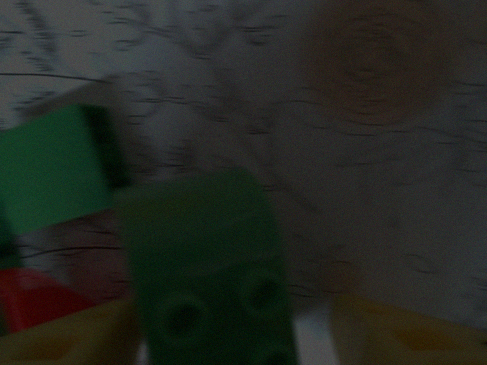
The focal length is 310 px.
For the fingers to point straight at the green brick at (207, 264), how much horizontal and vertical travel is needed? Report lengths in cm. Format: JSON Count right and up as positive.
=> {"right_cm": -0.7, "up_cm": 2.8}
